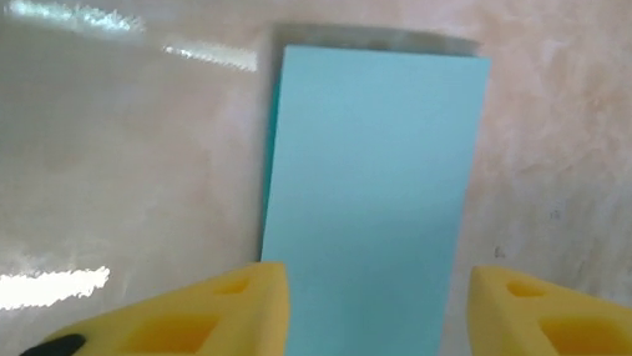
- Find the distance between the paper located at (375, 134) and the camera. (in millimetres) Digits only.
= 167
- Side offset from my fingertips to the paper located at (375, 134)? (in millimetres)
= left by 1
